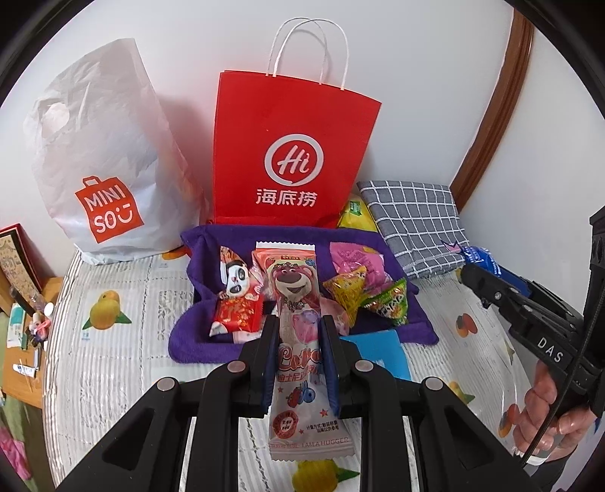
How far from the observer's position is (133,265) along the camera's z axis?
1.003 ft

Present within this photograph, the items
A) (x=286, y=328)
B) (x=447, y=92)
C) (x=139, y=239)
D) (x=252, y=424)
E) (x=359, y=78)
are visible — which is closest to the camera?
(x=286, y=328)

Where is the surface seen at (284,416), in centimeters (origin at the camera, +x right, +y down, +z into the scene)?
(-0.5, 6.2, 8.0)

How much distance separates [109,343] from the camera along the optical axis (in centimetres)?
21.6

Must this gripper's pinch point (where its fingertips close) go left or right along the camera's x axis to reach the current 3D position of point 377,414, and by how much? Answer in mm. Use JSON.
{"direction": "right", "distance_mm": 22}

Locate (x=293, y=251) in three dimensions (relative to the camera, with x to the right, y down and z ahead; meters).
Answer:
(-0.003, -0.008, 0.146)

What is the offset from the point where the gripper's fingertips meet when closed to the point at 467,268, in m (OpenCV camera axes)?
(0.127, -0.031, 0.010)

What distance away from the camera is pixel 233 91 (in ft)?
0.693

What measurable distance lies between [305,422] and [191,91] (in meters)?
0.425

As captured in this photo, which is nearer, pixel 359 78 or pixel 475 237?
pixel 359 78

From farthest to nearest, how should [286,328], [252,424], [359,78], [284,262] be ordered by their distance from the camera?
1. [359,78]
2. [252,424]
3. [284,262]
4. [286,328]

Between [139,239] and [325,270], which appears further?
[325,270]

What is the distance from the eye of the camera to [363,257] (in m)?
0.346

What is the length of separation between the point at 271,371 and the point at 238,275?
214mm

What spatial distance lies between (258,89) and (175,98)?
16.9 cm

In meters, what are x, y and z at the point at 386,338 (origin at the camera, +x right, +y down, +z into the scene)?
(0.106, 0.090, 0.255)

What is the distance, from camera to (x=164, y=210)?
10.84 inches

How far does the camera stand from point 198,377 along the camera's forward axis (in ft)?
0.754

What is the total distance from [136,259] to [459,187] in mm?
844

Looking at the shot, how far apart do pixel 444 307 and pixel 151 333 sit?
1.648ft

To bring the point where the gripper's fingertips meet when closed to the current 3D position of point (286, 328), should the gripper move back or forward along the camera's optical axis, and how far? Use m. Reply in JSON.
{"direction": "back", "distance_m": 0.025}

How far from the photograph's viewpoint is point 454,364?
30.5 centimetres

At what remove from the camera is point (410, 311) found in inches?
13.15

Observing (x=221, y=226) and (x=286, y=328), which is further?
(x=221, y=226)

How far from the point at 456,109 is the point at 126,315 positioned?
80.7 centimetres

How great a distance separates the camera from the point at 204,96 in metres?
0.282

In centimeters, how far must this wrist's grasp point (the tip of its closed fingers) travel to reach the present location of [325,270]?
25.9
